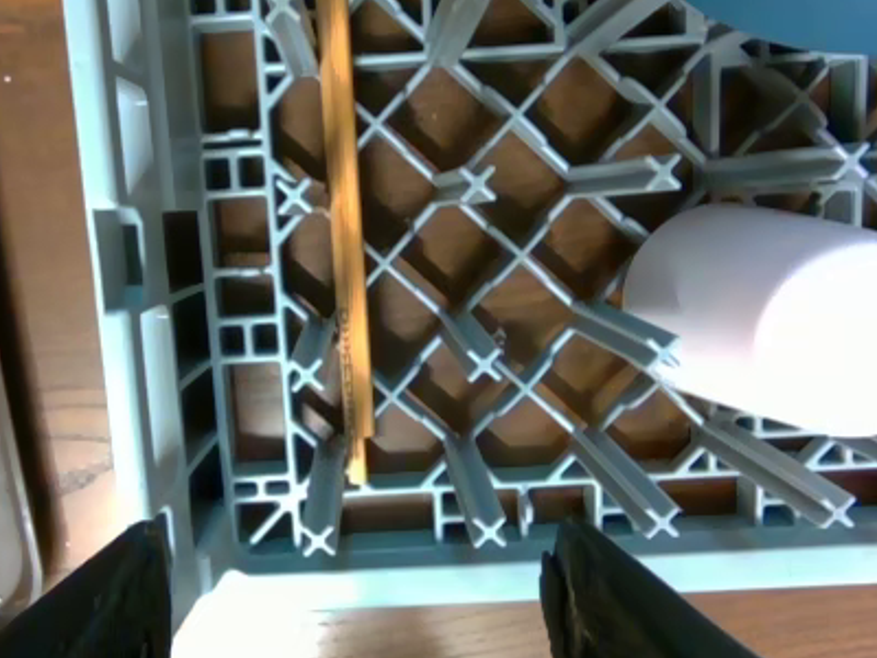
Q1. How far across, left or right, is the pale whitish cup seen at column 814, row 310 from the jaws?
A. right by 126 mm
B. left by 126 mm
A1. A.

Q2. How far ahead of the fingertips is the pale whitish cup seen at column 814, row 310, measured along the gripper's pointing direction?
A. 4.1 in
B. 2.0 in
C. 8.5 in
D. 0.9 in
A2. A.

